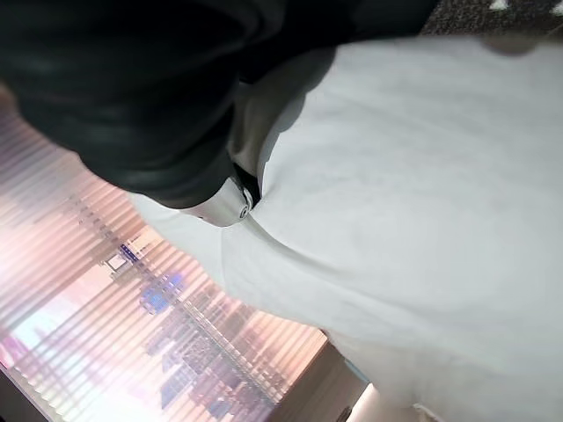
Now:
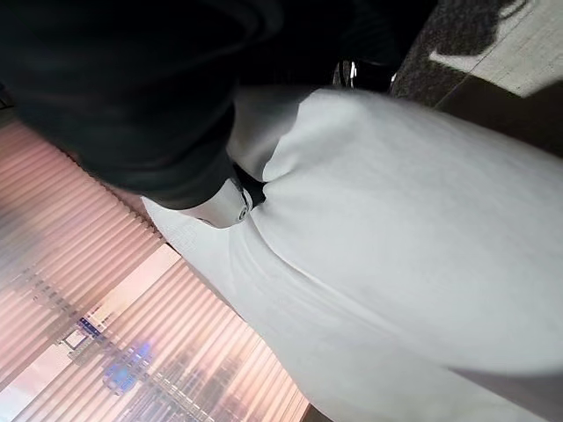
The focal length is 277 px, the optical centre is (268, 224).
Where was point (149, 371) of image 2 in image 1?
[181, 298]
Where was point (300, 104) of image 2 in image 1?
moved
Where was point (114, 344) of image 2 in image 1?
[151, 271]
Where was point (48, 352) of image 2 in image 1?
[93, 271]
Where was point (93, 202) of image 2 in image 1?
hidden
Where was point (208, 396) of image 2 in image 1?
[230, 326]
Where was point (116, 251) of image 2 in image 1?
hidden
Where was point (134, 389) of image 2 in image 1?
[166, 311]
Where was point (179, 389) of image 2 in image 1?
[205, 317]
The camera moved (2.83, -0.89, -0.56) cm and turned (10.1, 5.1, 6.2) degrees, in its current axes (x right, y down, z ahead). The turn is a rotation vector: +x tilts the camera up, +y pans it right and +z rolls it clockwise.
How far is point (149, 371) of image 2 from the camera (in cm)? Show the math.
Match in image 1: (181, 298)
Lens distortion: small
Without the rotation = (181, 298) rotated by (-10.1, -5.1, -6.2) degrees = (158, 369)
Shift in x = 158 - 149 = 9 px, too small to triangulate
Depth by eye: about 98.9 cm
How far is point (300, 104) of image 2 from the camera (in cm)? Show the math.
Match in image 1: it moved, so can't triangulate
Depth by eye: about 8.6 cm
